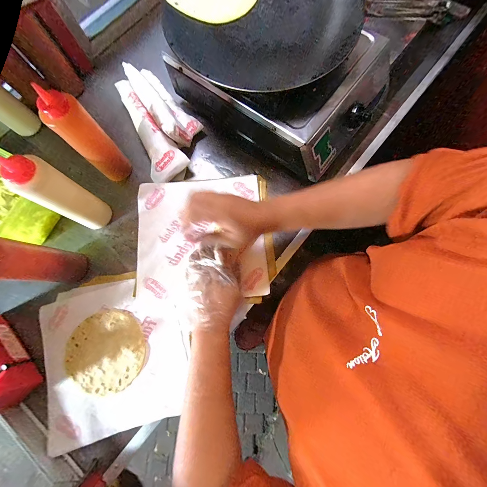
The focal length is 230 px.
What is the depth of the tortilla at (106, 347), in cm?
43.1
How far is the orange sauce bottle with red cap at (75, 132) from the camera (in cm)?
41.7
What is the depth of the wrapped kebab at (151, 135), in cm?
50.7
